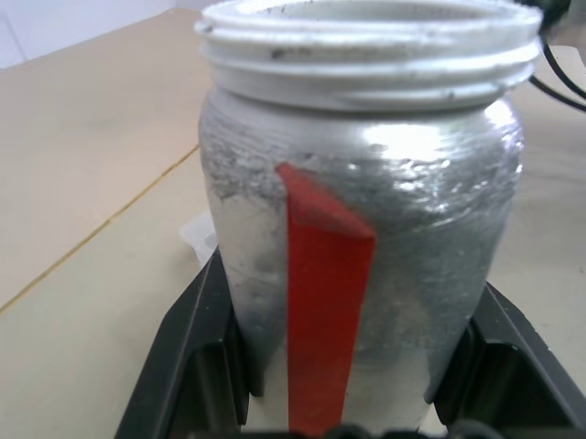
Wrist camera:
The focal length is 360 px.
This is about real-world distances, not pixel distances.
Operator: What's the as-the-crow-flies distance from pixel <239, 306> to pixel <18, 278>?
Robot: approximately 208 millimetres
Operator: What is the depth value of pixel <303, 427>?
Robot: approximately 68 millimetres
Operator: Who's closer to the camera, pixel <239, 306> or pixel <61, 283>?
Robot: pixel <239, 306>
